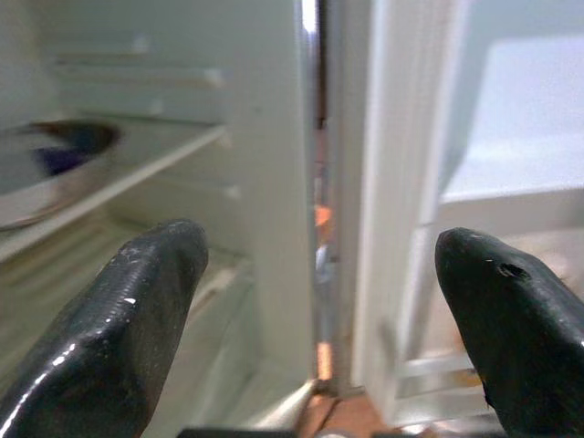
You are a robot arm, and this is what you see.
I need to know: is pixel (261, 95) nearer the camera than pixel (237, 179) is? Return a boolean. True
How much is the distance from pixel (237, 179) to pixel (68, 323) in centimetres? 37.4
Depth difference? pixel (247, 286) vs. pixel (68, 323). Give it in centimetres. 42.0
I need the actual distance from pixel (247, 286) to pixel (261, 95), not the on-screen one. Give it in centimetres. 24.2
